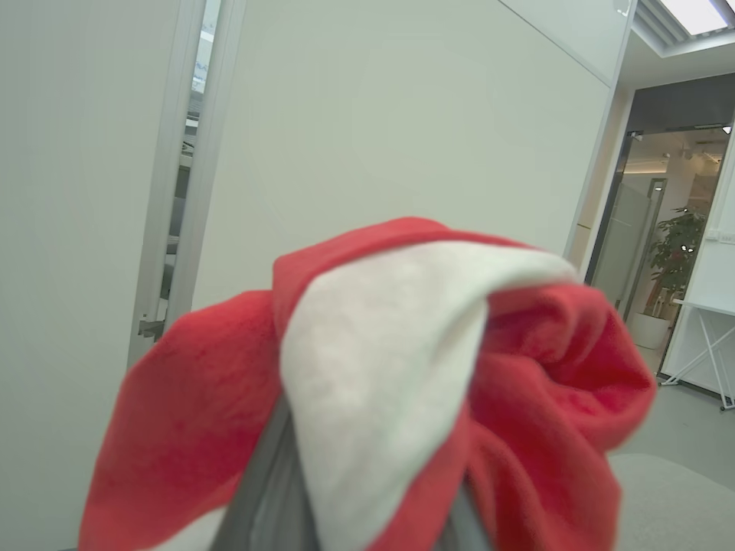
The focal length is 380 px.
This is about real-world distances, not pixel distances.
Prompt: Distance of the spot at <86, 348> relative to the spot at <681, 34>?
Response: around 159.1 inches

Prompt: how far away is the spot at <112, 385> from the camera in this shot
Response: around 21.2 inches

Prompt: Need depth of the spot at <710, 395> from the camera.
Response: around 110.6 inches

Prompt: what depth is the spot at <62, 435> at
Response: around 20.3 inches

